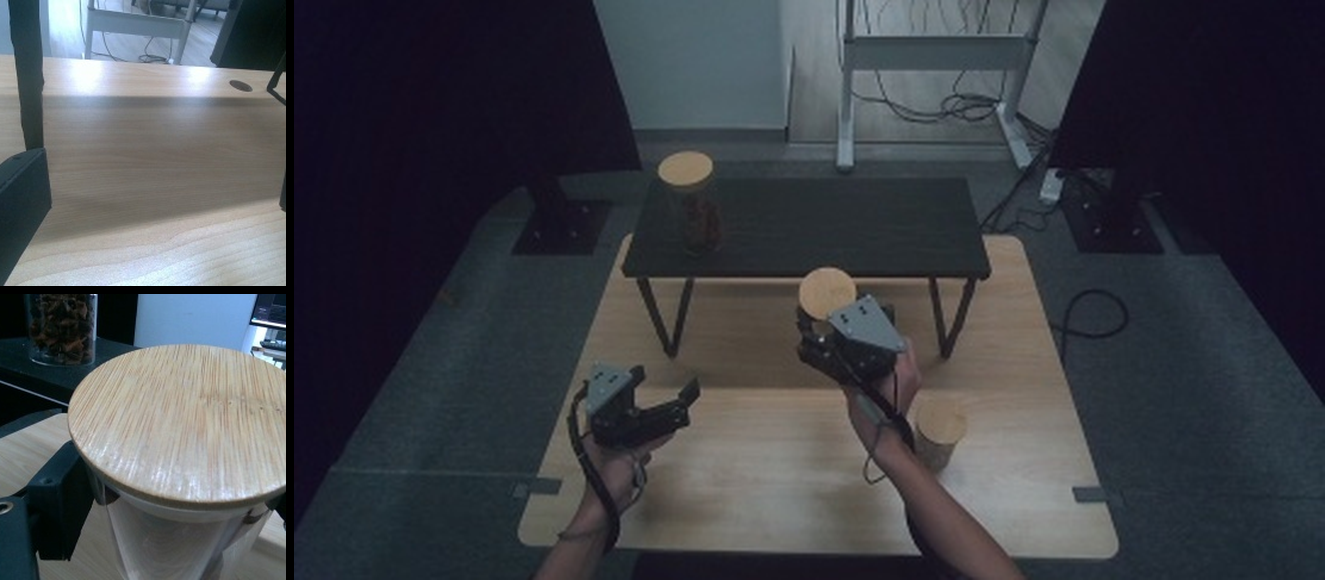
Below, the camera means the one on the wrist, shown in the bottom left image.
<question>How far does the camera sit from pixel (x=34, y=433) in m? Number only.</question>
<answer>0.520</answer>
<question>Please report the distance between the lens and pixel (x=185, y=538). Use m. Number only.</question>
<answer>0.062</answer>
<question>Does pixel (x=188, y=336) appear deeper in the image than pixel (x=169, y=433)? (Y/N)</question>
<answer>Y.</answer>
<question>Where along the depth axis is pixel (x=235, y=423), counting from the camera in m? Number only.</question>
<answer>0.067</answer>
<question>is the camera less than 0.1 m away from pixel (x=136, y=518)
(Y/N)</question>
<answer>Y.</answer>
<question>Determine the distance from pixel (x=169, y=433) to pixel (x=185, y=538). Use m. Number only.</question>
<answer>0.026</answer>
